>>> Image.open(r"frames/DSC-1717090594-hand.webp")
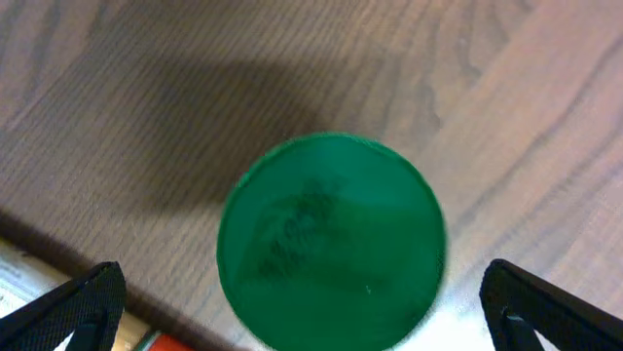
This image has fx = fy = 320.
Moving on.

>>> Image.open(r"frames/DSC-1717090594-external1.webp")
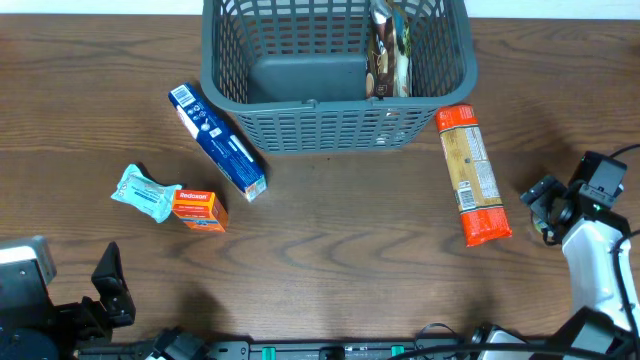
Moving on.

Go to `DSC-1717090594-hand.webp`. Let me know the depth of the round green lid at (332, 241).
0.088m
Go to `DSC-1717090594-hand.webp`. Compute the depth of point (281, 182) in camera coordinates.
0.088m
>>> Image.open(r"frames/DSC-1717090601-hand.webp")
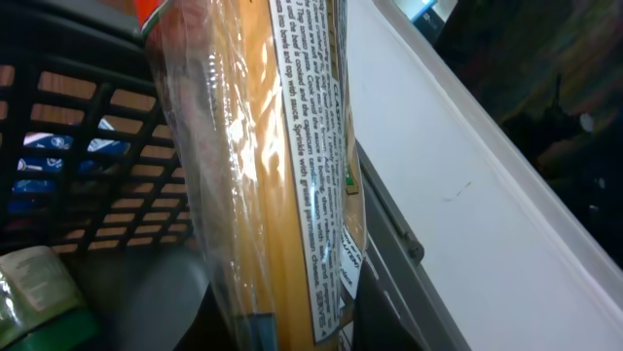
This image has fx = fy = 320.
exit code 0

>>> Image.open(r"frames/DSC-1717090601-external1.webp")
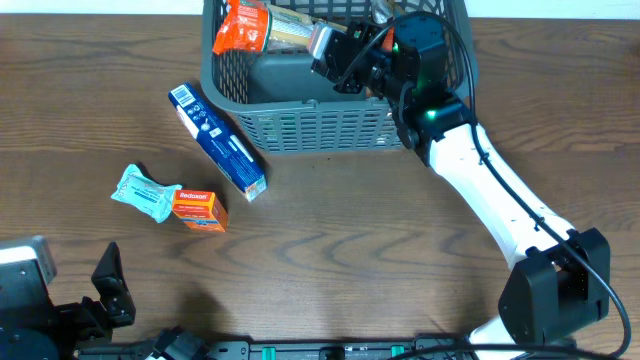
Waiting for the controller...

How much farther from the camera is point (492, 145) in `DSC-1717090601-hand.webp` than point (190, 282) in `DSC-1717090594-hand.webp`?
0.180m
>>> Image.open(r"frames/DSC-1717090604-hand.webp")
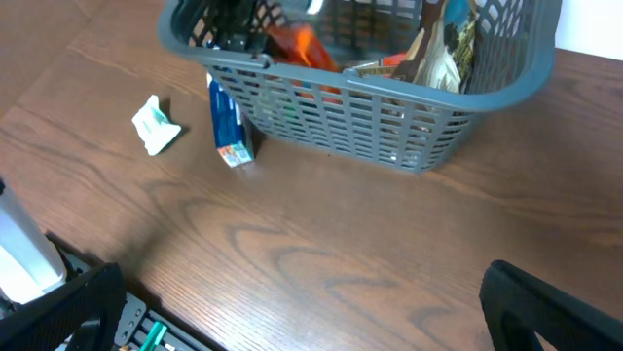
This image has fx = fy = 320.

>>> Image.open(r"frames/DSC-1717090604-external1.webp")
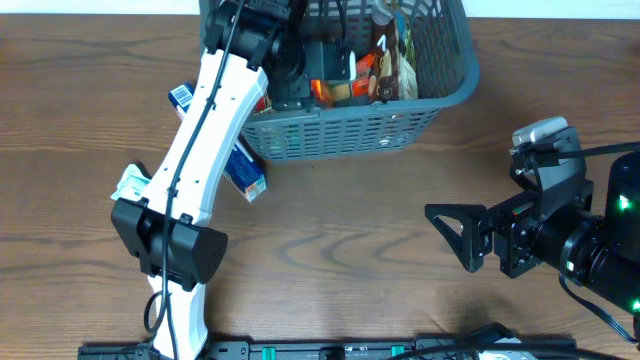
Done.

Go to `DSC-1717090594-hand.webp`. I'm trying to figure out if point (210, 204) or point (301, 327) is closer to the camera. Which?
Point (301, 327)
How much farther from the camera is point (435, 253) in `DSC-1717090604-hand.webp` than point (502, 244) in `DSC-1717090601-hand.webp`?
0.173m
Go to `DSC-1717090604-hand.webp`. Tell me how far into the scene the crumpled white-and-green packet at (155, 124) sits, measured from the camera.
0.635m
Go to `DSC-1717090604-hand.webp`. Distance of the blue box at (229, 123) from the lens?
0.561m
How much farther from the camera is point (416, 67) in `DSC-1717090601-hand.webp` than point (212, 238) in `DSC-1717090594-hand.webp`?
0.231m
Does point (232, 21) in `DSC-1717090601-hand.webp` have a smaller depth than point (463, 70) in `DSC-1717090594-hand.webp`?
Yes
